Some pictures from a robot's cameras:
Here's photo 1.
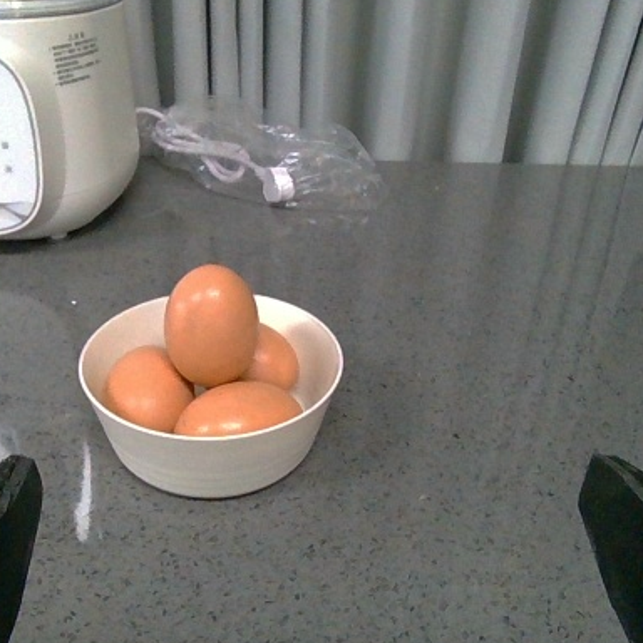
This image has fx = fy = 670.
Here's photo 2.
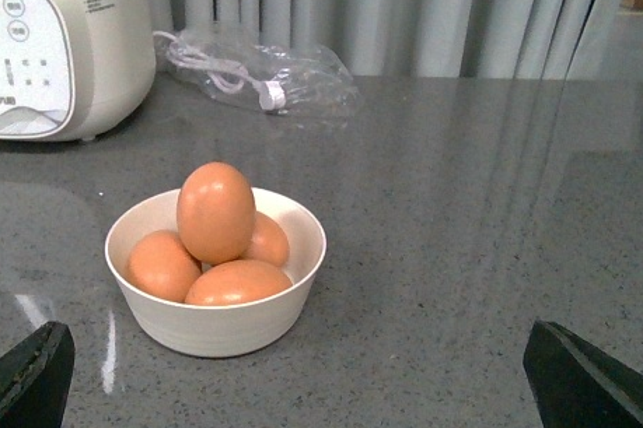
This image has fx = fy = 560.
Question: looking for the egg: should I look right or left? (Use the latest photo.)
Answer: left

